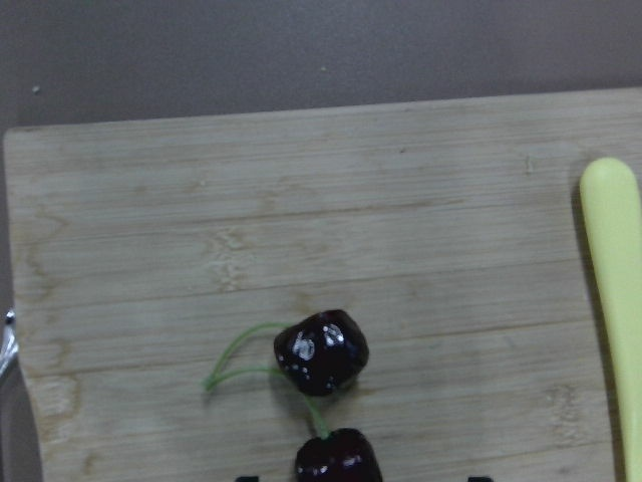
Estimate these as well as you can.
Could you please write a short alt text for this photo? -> Two dark cherries with green stems rest on a wooden board beside a yellow-green handle.
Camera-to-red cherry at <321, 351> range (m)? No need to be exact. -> ~0.15 metres
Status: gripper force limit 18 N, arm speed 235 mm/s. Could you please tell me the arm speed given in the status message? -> 235 mm/s
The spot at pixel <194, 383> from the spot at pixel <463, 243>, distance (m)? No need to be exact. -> ~0.11 metres
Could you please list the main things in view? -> Cherries, a wooden board, a yellow-green handle
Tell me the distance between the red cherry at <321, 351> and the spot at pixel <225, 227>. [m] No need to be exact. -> ~0.06 metres
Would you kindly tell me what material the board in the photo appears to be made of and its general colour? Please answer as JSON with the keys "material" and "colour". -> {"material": "wood", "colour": "light brown"}
